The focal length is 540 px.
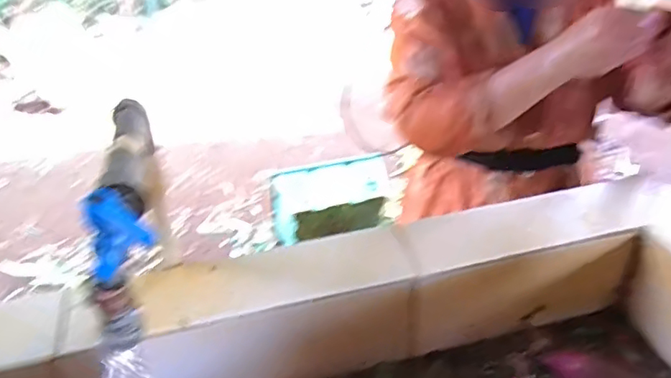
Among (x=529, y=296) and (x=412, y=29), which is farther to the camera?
(x=412, y=29)

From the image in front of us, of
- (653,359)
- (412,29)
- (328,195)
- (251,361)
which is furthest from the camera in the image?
(328,195)

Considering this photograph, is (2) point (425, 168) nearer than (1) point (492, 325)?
No

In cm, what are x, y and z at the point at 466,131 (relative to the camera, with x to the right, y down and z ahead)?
(18.4, -8.0, 75.8)

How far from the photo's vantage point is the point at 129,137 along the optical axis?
48.1 centimetres

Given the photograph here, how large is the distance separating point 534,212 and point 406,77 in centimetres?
29.2

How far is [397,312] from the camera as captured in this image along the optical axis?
26.12 inches

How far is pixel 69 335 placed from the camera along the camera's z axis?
1.811 ft

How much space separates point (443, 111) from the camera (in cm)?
76.7

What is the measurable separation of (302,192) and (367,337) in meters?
1.601

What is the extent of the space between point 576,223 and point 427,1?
42.1 centimetres

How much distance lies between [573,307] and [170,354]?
0.531m

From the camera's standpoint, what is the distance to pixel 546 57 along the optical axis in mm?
685

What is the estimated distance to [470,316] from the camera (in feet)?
2.294

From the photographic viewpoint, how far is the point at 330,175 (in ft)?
7.463

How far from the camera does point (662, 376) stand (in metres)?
0.669

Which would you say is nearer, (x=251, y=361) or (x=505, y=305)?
(x=251, y=361)

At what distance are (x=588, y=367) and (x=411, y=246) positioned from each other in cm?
25.2

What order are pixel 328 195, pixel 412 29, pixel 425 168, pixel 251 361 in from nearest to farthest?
pixel 251 361, pixel 412 29, pixel 425 168, pixel 328 195

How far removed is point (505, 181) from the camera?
0.942 meters

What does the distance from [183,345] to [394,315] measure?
0.254 meters

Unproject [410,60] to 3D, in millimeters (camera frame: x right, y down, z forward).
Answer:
(120, -205, 861)

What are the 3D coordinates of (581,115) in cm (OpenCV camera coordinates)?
(41.1, -12.3, 90.1)
